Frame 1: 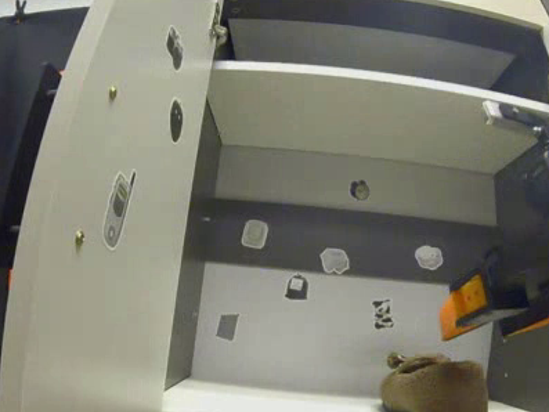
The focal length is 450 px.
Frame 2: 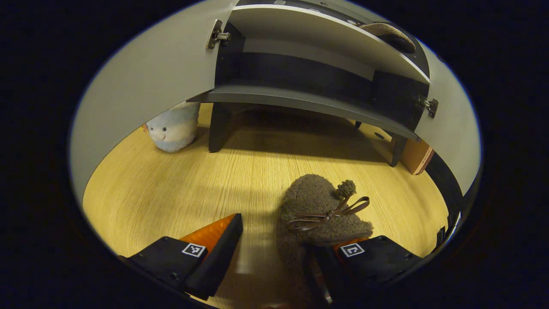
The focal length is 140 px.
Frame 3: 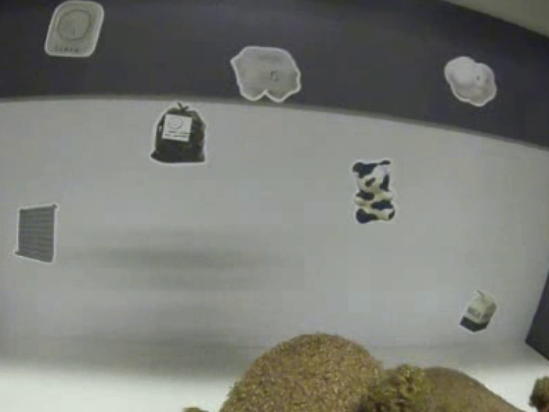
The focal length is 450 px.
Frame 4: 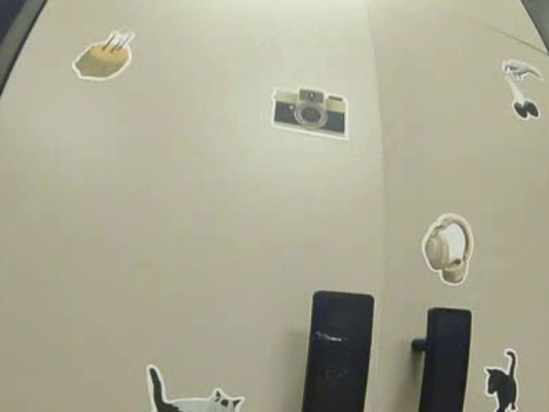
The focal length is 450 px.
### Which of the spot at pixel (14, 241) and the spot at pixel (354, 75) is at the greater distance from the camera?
the spot at pixel (354, 75)

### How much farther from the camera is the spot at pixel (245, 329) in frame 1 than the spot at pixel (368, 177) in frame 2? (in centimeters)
48.4 centimeters

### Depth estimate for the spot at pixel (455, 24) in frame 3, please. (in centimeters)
29.9 centimeters

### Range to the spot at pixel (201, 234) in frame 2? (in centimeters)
8.3 centimeters

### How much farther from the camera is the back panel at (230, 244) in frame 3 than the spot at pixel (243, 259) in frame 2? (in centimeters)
20.1 centimeters

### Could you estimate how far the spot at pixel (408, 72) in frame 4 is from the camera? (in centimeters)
32.4 centimeters

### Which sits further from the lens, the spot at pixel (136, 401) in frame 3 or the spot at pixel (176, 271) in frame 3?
the spot at pixel (176, 271) in frame 3

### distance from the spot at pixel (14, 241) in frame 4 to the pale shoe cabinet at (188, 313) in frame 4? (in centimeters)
10.7 centimeters

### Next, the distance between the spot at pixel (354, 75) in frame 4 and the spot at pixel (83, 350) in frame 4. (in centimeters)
27.1 centimeters

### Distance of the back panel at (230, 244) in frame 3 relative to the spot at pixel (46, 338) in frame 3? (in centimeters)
17.2 centimeters

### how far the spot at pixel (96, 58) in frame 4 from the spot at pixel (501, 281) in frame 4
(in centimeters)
32.2 centimeters

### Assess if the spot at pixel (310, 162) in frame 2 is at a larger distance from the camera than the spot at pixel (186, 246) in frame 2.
yep

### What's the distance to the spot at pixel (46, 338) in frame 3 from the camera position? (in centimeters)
30.3 centimeters

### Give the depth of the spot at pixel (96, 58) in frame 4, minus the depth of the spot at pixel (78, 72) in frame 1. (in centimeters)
4.9 centimeters

